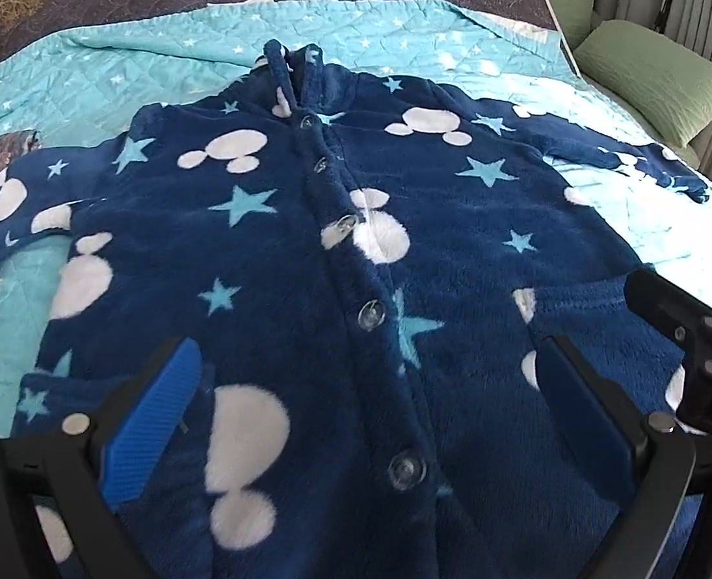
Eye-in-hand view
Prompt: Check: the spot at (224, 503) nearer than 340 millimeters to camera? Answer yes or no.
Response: Yes.

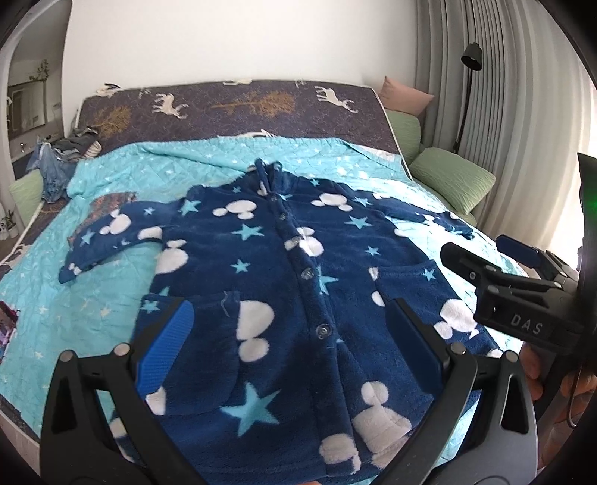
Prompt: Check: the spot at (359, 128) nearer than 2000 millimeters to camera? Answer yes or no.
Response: Yes.

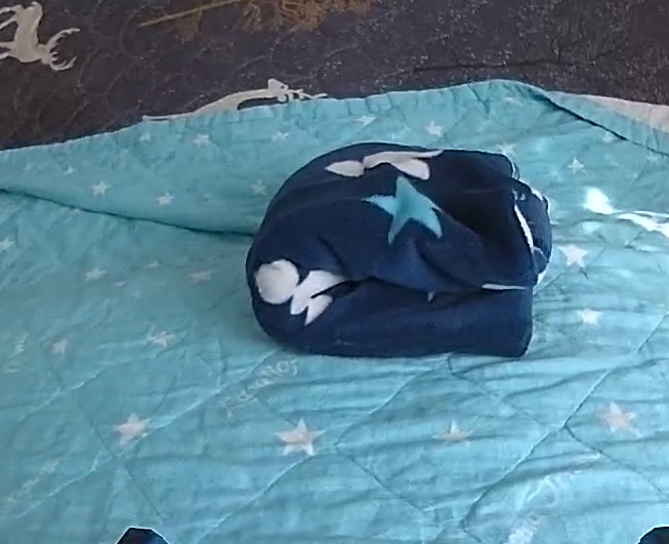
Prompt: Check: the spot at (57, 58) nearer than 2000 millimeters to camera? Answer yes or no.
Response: Yes.

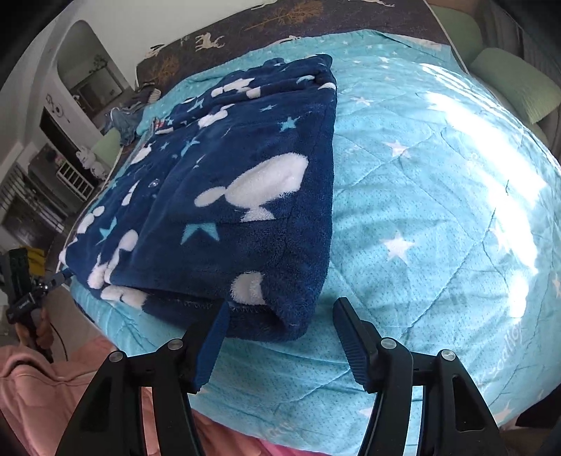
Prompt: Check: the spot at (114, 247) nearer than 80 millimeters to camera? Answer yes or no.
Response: No.

